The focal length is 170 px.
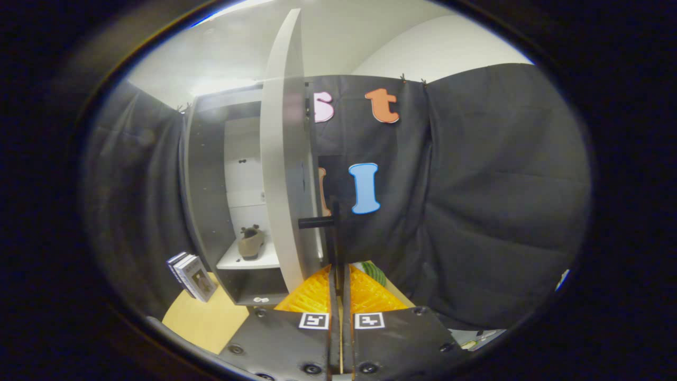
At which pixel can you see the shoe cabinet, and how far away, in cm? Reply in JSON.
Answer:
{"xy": [203, 174], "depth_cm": 16.7}

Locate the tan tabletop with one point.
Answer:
(203, 320)

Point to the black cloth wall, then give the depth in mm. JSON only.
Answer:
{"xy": [476, 211], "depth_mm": 269}

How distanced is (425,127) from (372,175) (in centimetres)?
19.8

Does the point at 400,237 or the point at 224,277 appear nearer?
the point at 224,277

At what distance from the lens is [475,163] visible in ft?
0.869

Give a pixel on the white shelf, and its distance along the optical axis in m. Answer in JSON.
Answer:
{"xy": [241, 264], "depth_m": 0.169}

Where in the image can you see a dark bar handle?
(330, 222)

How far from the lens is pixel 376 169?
14.49 inches

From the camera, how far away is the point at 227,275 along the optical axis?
0.594 ft

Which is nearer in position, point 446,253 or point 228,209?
point 228,209

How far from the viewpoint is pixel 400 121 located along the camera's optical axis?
0.359 metres

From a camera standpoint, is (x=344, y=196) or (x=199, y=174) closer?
(x=199, y=174)

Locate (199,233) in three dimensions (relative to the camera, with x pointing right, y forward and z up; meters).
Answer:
(-0.165, 0.145, -0.048)

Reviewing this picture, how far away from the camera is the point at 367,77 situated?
0.332 m

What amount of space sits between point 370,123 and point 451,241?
1.166 feet

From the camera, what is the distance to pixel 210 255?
155 millimetres

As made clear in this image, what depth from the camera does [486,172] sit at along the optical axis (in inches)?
9.53

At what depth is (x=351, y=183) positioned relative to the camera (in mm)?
368

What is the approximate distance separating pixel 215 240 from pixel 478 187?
450 millimetres

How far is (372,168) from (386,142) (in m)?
0.077

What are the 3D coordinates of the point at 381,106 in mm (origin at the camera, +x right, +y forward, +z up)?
(89, 347, 245)
